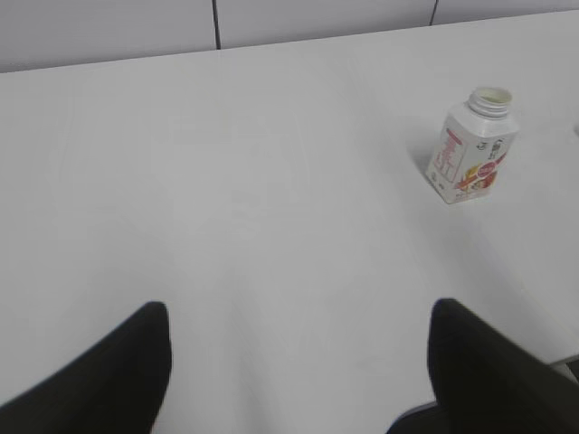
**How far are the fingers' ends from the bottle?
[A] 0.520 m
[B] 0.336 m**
[B] 0.336 m

